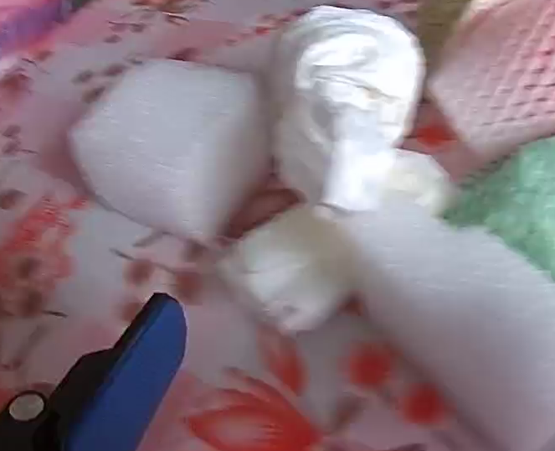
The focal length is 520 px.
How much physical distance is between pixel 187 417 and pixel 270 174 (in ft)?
0.389

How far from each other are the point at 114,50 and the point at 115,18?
0.186 feet

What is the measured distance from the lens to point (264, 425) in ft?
0.564

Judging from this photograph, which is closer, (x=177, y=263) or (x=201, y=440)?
(x=201, y=440)

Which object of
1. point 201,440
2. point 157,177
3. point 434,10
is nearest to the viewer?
point 201,440

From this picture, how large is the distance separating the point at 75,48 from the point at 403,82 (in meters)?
0.289

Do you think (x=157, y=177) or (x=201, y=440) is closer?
(x=201, y=440)

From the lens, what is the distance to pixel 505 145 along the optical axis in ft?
0.626

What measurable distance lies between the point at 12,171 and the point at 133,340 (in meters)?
0.229

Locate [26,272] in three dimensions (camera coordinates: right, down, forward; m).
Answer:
(-0.124, 0.026, 0.232)

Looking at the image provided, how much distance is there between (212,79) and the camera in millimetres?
214

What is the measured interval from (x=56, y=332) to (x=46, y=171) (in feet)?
0.352

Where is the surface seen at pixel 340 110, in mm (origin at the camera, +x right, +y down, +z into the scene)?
(19, -36, 157)

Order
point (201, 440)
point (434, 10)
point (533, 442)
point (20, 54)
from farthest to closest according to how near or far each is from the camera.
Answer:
point (20, 54) > point (434, 10) > point (201, 440) > point (533, 442)

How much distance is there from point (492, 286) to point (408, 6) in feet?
0.840

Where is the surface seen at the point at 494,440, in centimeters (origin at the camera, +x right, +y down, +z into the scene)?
(6.6, 7.3, 14.8)

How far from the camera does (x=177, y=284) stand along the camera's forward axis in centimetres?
21.5

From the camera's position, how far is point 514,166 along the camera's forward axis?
18.2 centimetres

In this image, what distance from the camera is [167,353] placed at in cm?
11.5

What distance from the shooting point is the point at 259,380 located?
18.3 centimetres

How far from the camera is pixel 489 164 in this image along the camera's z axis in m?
0.204

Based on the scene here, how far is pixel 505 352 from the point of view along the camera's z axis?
14.0cm

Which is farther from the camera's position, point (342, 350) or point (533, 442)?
point (342, 350)
